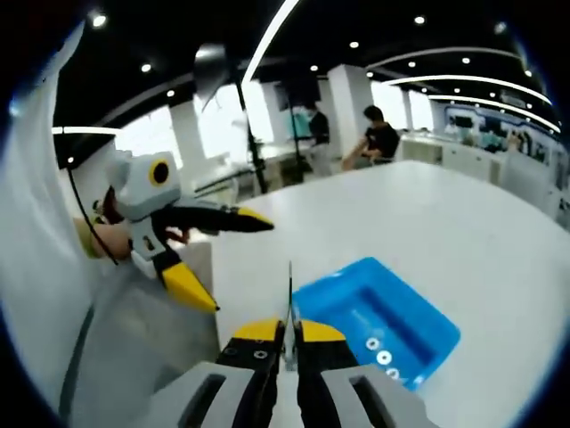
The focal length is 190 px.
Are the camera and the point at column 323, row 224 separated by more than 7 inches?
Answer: yes
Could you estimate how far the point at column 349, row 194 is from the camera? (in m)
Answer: approximately 0.591 meters
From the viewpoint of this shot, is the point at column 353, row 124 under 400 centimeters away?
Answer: yes
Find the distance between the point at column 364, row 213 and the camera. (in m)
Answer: approximately 0.464 meters
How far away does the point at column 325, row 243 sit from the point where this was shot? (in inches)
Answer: approximately 15.1 inches
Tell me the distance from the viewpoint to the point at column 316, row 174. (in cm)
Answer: approximately 225.9 centimeters
